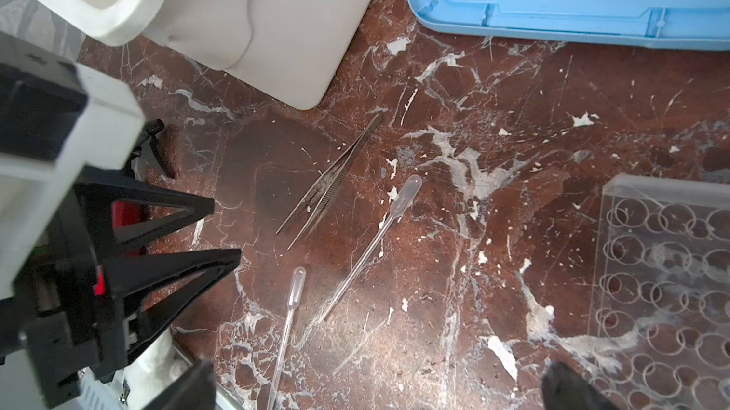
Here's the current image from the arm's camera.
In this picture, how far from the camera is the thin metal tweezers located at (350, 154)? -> 29.1 cm
